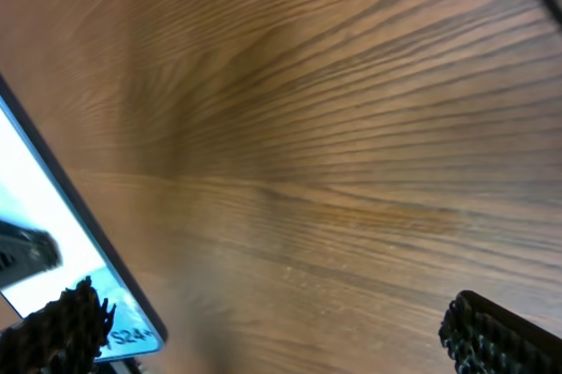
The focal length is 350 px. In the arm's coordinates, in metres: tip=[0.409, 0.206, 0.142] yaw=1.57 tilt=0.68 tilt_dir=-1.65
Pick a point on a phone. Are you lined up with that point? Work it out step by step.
Phone: pixel (6, 181)
Spot straight below the gripper: (446, 167)
Offset right in the picture ≈ -0.126 m
Offset up in the picture ≈ 0.013 m, ignoring height (the point only appears below the landing spot because of the viewpoint)
Picture right, in the arm's axes = (cos(yaw), sin(yaw)) = (cos(1.57), sin(1.57)) = (0.001, 1.000)
Picture up, in the arm's axes = (-sin(yaw), cos(yaw)) = (-1.000, 0.001)
Move = offset right * picture right + offset up * picture up = -0.126 * (0.001, 1.000) + 0.013 * (-1.000, 0.001) = (-0.013, -0.126) m
Goal = tip + move = (0.409, 0.206) + (-0.013, -0.126) = (0.396, 0.080) m
Length of the move = sqrt((-0.013)^2 + (-0.126)^2) = 0.127 m
Lined up (within 0.02 m)? 0.127 >= 0.02, so no
